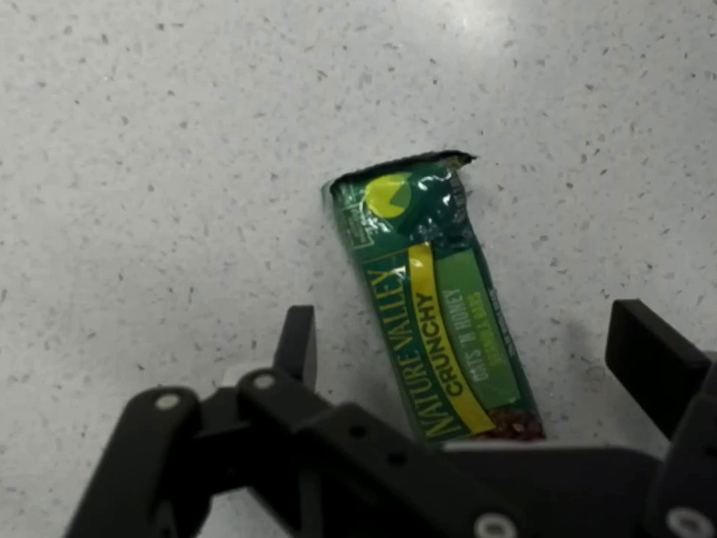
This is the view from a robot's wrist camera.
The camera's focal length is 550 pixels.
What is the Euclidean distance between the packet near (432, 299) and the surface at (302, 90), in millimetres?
84

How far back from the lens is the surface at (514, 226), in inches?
7.5

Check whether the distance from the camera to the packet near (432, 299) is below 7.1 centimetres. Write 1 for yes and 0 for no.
0

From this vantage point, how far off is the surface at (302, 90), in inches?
7.3

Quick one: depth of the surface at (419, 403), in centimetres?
17.8

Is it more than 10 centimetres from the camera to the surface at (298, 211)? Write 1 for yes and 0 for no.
1

